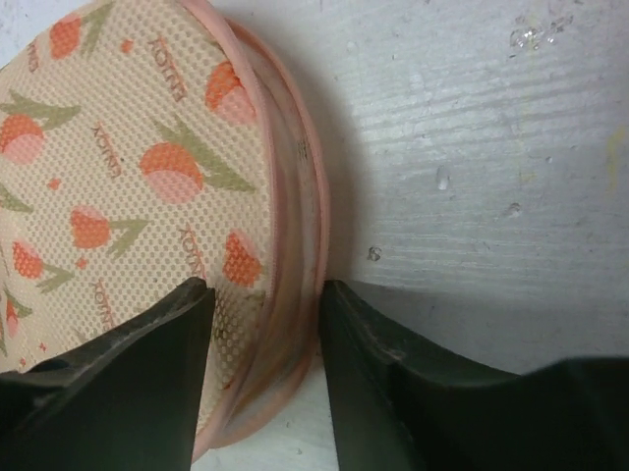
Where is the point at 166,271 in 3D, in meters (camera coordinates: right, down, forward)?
(-0.052, 0.013, 0.146)

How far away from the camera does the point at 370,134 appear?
0.451 feet

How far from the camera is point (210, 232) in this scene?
13.6cm

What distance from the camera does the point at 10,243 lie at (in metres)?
0.183

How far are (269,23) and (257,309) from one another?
0.100 m

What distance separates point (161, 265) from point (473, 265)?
0.102 metres

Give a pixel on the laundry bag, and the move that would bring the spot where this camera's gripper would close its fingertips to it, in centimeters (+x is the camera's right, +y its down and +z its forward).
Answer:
(106, 196), offset (-6.1, -3.3, 0.5)

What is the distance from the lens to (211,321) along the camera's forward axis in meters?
0.143

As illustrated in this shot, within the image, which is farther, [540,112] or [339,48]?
[339,48]

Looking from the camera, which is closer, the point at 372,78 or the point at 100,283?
the point at 372,78

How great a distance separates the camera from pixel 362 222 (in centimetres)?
14.3

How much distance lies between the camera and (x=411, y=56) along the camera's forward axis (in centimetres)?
12.8

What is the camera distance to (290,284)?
0.133 m

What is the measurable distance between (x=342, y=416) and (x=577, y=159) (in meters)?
0.088

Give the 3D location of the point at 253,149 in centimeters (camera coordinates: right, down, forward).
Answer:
(-1.8, -2.5, 12.5)

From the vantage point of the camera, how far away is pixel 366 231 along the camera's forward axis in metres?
0.143

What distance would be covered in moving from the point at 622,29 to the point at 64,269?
0.644ft

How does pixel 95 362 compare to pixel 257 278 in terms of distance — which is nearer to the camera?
pixel 95 362
